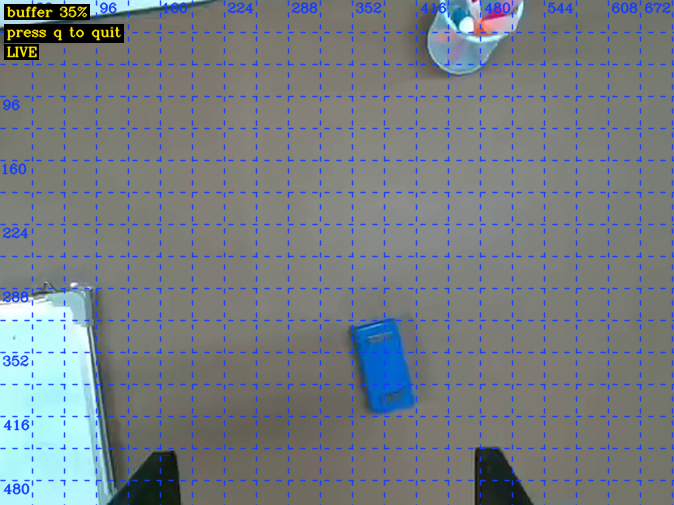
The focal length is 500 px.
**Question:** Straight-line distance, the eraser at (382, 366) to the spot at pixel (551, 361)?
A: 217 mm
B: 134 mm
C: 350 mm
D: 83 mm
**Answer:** A

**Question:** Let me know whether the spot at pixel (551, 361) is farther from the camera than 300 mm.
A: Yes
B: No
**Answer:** A

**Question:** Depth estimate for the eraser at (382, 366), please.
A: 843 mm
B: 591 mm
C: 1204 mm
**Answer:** B

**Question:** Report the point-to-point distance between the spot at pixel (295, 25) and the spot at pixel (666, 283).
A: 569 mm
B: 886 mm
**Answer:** A

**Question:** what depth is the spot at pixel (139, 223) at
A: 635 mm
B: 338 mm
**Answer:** A

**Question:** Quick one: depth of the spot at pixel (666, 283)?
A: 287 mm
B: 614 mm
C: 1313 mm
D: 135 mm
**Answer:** B

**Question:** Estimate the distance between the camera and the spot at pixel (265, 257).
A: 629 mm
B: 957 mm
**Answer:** A

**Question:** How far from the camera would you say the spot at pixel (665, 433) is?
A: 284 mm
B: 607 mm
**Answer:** B

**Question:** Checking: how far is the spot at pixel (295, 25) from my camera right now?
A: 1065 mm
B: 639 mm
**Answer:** B

